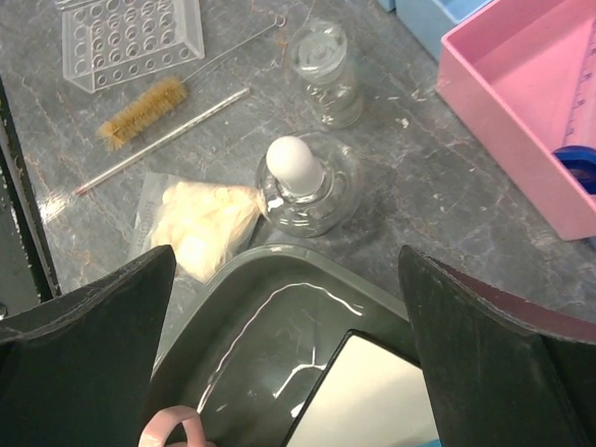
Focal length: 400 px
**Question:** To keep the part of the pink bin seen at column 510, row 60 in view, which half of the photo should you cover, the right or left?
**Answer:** left

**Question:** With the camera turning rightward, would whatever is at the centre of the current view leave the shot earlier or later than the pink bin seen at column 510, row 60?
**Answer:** earlier

